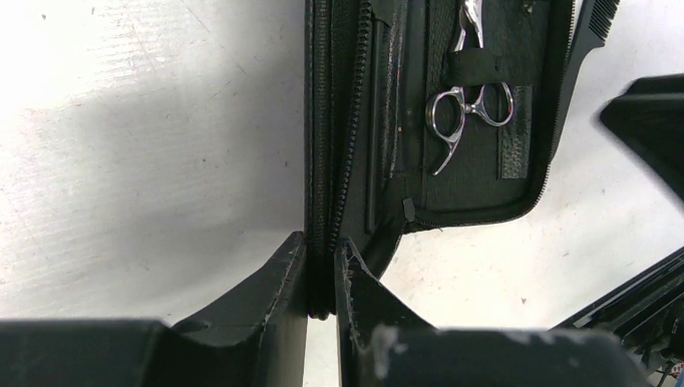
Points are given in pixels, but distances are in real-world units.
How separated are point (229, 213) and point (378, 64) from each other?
0.303 ft

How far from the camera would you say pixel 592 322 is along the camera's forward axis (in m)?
0.36

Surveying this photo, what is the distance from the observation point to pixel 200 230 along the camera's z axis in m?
0.18

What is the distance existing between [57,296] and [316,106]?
0.12m

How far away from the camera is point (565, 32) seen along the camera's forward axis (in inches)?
9.68

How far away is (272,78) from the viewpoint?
7.22 inches

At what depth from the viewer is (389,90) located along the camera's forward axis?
8.04 inches

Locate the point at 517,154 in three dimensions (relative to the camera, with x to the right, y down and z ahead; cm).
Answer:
(10.4, -2.3, 25.9)

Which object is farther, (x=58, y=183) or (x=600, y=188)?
(x=600, y=188)

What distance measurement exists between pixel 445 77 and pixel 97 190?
167mm

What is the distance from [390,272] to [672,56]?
297 mm

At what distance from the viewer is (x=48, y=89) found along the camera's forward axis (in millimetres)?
145

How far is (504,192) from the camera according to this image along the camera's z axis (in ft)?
0.86

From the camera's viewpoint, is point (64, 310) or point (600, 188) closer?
point (64, 310)

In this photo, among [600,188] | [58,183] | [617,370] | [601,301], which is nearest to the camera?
[617,370]

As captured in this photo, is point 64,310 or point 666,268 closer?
point 64,310

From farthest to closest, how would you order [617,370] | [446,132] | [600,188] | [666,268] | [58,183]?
[666,268] > [600,188] > [446,132] > [58,183] > [617,370]

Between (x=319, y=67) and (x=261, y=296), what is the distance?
0.290 feet

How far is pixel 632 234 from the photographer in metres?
0.36

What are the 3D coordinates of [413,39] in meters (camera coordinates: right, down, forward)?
(0.034, -0.074, 0.208)

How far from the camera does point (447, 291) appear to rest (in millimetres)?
263

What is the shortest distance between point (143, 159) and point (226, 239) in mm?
47

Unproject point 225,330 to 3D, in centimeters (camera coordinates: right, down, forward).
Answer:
(-1.9, 2.2, 7.0)
